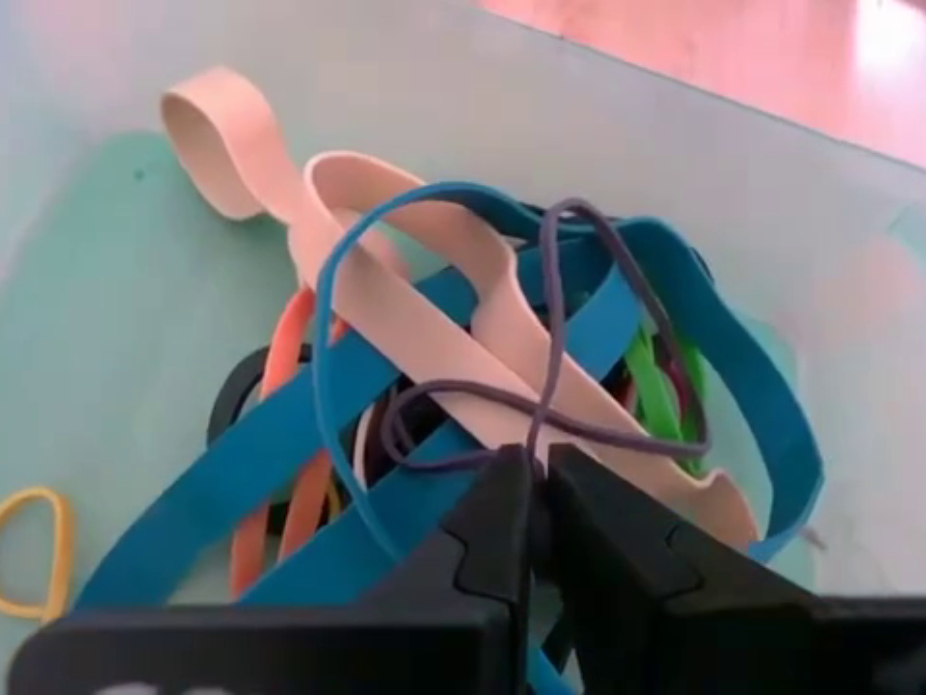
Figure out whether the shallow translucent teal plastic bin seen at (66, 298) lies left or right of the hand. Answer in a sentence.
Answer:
Pretty sure it's left.
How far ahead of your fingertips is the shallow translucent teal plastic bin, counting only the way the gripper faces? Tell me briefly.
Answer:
Roughly 5.5 centimetres.
